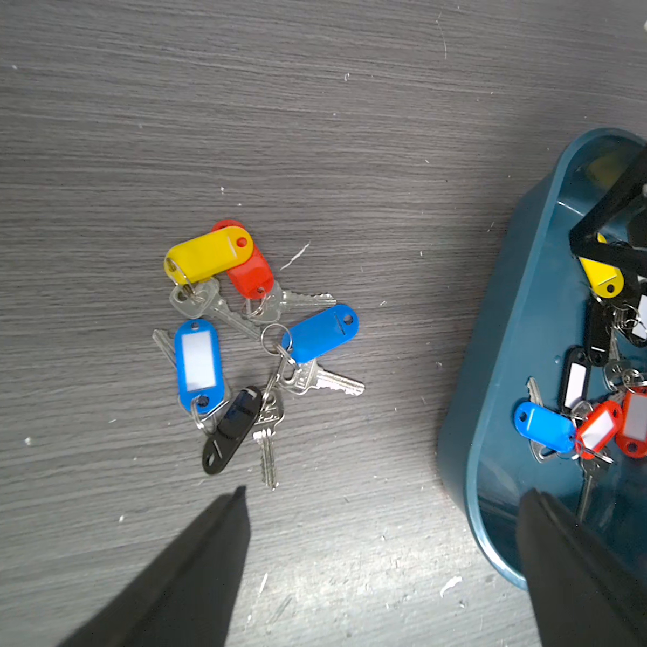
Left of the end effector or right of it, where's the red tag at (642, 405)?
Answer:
right
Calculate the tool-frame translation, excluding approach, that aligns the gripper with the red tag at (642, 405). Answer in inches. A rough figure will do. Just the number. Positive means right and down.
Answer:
8, 3
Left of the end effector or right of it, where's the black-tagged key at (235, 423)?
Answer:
left
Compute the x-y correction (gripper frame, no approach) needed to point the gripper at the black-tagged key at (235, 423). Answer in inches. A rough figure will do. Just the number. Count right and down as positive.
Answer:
-3, 2
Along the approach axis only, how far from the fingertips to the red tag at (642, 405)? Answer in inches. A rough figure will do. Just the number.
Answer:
6
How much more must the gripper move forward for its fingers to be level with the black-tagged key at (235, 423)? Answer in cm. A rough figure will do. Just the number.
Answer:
9
